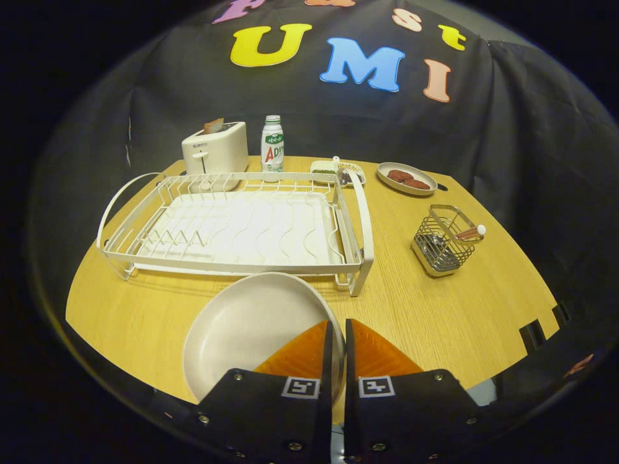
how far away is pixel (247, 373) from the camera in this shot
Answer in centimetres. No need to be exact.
7 centimetres

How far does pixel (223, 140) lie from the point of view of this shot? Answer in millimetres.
394 millimetres

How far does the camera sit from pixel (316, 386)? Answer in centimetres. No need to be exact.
6 centimetres

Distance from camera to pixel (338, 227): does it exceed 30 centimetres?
Yes

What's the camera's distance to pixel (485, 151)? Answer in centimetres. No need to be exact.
75 centimetres

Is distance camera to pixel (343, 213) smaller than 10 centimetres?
No

